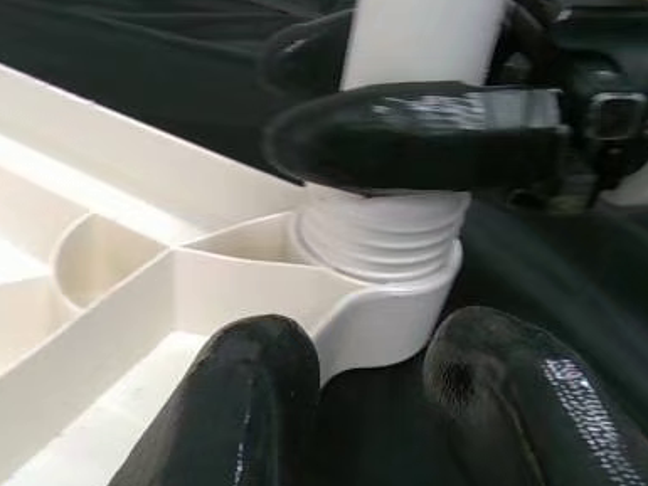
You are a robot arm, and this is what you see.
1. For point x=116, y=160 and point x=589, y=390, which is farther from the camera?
Point x=116, y=160.
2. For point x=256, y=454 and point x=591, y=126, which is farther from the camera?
Point x=591, y=126.
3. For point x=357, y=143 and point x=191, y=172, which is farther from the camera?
Point x=191, y=172.
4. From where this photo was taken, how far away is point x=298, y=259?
7.8 in.
